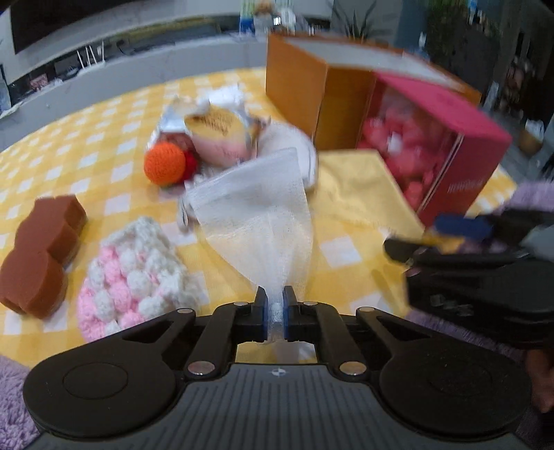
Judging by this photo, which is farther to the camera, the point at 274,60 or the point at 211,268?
the point at 274,60

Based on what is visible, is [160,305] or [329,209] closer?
[160,305]

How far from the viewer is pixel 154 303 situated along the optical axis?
0.444ft

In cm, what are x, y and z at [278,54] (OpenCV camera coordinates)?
(0.1, -25.3, 30.9)

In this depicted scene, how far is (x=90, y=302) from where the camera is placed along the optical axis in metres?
0.13

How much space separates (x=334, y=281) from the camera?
189mm

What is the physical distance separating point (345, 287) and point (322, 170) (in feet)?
0.44

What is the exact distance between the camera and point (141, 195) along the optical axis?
232 millimetres

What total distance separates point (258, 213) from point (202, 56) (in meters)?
1.58

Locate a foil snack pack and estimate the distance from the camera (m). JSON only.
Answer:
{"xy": [215, 135], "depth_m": 0.233}

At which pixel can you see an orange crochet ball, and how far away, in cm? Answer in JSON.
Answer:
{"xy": [164, 166], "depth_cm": 21.7}

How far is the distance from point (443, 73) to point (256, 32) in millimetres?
1574

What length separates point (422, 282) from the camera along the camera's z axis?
10.8 cm

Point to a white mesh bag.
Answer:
(260, 215)

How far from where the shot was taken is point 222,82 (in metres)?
0.44

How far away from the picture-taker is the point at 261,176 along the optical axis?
0.651 ft

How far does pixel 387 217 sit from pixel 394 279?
2.35 inches

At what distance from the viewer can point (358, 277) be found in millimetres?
193

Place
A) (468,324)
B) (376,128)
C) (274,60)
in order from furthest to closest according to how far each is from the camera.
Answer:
(274,60) → (376,128) → (468,324)

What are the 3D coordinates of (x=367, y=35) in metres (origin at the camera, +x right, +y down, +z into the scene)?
(0.702, -1.540, 1.507)

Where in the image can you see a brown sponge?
(37, 256)
